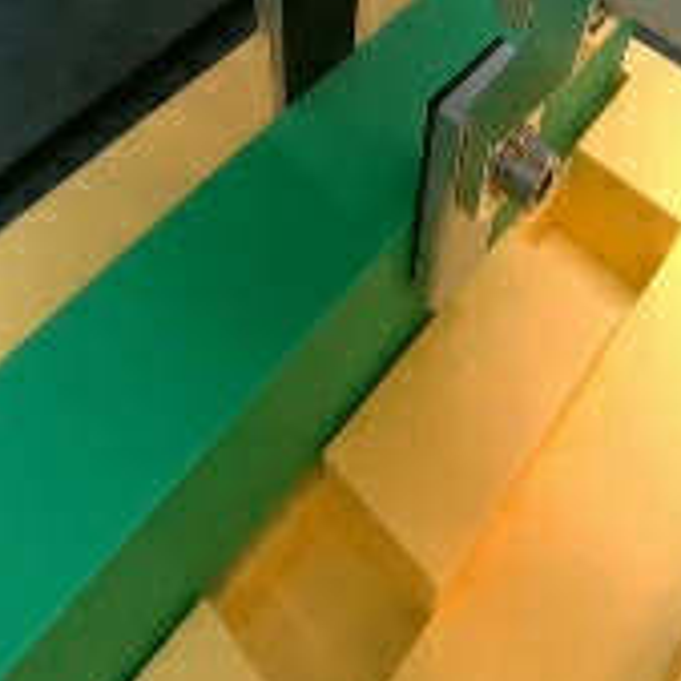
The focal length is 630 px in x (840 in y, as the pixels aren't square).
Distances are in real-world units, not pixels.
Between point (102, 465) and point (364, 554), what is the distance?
0.07 meters

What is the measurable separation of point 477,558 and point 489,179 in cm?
6.3

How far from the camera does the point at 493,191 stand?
11.0 centimetres

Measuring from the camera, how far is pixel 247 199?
0.406 ft

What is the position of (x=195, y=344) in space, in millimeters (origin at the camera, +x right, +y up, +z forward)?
(-25, 0, 108)

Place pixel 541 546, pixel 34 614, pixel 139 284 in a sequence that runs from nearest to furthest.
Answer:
pixel 34 614
pixel 139 284
pixel 541 546

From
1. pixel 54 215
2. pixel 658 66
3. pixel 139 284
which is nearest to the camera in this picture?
pixel 139 284

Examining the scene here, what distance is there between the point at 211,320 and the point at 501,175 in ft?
0.17

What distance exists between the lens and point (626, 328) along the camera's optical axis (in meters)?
0.16

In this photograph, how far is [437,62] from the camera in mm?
147

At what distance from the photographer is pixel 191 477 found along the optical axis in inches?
3.93

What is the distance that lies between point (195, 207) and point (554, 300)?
0.290 feet

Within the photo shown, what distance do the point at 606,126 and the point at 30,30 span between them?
21.8 centimetres

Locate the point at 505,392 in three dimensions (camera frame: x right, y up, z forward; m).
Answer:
(0.038, -0.009, 0.145)

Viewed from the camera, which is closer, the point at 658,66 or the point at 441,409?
the point at 441,409

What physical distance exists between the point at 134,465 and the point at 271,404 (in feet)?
0.08

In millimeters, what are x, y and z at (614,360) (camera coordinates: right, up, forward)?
(68, -4, 158)

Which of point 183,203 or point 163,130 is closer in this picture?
point 183,203

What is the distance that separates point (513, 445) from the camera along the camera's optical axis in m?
0.14

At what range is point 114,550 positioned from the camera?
9.2 centimetres

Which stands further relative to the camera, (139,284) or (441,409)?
(441,409)

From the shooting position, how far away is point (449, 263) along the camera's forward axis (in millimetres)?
124

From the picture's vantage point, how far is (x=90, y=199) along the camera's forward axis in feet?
0.56
